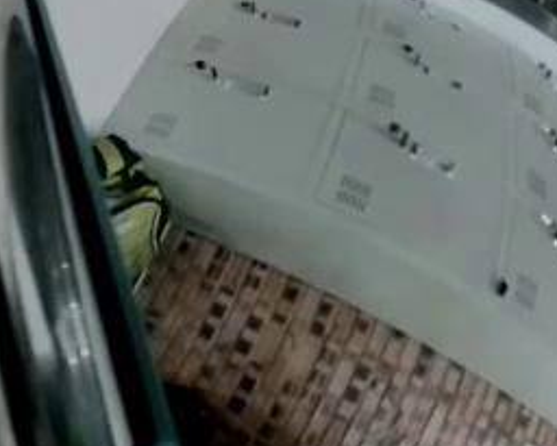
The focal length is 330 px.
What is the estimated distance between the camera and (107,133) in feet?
2.328

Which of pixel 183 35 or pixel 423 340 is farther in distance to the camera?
pixel 423 340

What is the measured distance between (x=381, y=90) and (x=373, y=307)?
571mm

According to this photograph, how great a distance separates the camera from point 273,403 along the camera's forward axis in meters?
0.917

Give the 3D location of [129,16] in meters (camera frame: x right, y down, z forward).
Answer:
(-0.288, -0.500, 0.695)

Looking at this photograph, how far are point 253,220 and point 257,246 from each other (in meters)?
0.157

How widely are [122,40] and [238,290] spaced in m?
0.755

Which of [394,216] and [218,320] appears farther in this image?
[218,320]

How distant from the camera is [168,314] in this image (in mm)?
964

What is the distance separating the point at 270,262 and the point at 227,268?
13.6 centimetres

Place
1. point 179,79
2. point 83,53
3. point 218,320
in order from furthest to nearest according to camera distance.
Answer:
point 218,320 → point 179,79 → point 83,53

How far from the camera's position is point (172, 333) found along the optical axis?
0.942 metres

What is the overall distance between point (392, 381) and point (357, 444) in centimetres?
21.7

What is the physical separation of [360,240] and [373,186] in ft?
0.385

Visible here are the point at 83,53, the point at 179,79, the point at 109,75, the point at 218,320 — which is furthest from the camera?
the point at 218,320

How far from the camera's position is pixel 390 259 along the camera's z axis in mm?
727

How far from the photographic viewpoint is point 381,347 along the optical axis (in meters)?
1.040

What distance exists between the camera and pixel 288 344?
993mm

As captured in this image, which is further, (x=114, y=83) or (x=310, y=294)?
(x=310, y=294)

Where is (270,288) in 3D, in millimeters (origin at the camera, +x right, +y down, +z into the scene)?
(-18, 199, 1050)

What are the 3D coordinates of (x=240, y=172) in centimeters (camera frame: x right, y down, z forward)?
(-7.4, -10.3, 70.9)

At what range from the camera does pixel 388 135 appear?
0.803 m

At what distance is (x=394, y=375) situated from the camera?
101.6cm
